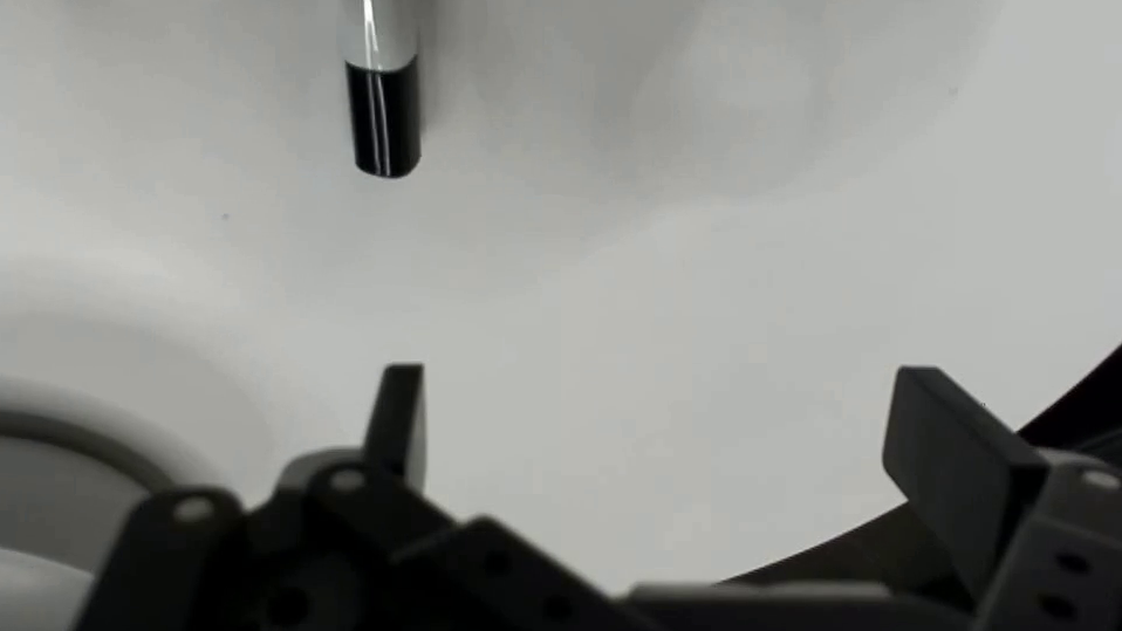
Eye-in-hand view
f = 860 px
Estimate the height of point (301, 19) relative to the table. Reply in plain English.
Relative to the table, the height of point (301, 19) is 0.0 inches.

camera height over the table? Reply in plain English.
The lens's height over the table is 8.5 inches.

